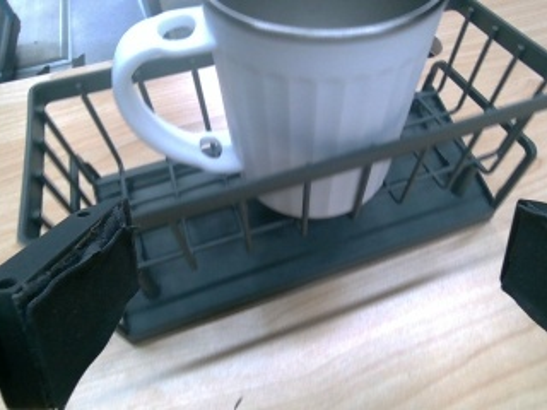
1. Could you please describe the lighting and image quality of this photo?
The photo is brightly lit but somewhat soft and grainy, with a washed-out look.
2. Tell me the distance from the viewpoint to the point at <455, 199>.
Approx. 0.228 m.
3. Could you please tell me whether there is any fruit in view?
No, there isn't.
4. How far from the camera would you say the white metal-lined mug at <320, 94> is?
Approx. 0.122 m.
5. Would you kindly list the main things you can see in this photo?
Mug, wire rack, wooden surface, gripper fingers
